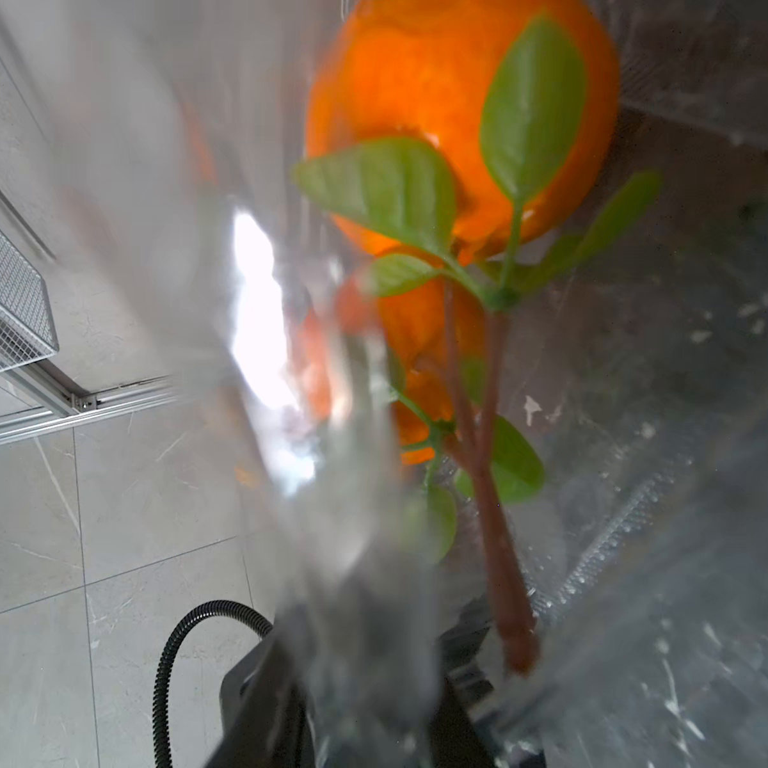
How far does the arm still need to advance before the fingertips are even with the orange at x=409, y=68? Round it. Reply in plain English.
Ignoring sideways offset, the orange at x=409, y=68 is ahead of the fingertips along the gripper's axis by 4 cm.
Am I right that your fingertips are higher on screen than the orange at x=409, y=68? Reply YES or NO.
NO.
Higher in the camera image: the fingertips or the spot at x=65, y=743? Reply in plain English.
In the camera image, the fingertips appear higher than the spot at x=65, y=743.
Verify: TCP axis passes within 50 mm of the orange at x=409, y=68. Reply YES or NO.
NO
